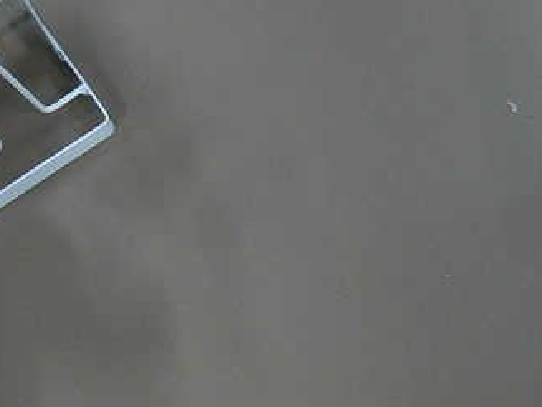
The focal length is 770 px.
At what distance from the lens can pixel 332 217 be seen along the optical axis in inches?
16.61

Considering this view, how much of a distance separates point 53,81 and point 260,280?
0.169 m

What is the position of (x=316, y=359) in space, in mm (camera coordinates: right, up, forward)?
(24, -82, 397)

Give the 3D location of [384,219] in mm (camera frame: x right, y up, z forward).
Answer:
(62, -9, 420)

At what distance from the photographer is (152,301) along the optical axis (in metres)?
0.411

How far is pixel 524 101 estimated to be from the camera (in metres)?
0.439

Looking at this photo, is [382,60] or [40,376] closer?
[40,376]

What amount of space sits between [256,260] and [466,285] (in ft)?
0.371

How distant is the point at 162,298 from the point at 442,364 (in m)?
0.152

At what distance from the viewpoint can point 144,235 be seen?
42.3cm

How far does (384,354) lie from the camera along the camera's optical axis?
0.396 meters

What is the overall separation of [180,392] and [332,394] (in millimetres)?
79

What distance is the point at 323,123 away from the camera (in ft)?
1.445

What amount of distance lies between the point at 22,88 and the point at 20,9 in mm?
83

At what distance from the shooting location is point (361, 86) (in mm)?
447

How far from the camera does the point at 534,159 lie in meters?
0.428

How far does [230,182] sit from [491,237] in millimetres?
146

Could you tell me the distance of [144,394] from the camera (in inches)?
15.56

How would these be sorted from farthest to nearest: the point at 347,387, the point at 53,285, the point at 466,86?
the point at 466,86 > the point at 53,285 > the point at 347,387

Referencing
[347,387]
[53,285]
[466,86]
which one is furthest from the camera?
[466,86]

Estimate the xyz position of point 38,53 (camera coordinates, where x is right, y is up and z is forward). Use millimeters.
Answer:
(-135, 87, 462)

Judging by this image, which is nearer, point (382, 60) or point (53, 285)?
point (53, 285)

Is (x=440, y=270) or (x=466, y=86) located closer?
(x=440, y=270)
